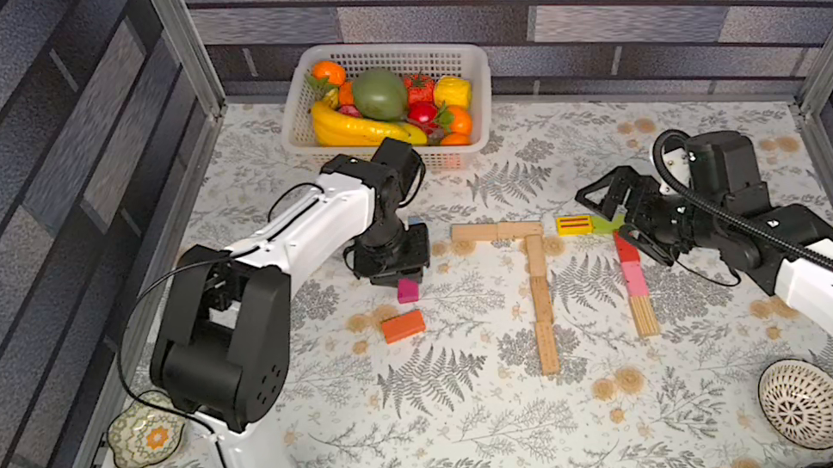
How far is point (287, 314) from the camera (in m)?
0.513
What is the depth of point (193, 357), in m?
0.498
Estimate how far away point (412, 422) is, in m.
0.851
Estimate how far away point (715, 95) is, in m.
1.284
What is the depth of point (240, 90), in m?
1.263
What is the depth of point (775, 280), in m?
0.573
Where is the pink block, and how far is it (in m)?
(636, 284), 0.974 m
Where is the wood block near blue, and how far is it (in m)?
(535, 246), 1.017 m
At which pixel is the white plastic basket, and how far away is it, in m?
(472, 61), 1.171 m
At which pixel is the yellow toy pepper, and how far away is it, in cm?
(456, 91), 116.0 cm
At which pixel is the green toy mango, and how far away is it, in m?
(380, 95), 1.103 m
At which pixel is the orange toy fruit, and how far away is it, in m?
(332, 70), 1.149 m
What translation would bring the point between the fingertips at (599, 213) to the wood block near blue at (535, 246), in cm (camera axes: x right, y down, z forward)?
-6.6, 7.2, 19.9
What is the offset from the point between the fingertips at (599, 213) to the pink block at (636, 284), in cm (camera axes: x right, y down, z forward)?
8.7, 12.4, 15.5
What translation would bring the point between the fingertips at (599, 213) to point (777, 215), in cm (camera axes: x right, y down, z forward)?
12.9, -1.9, -22.1
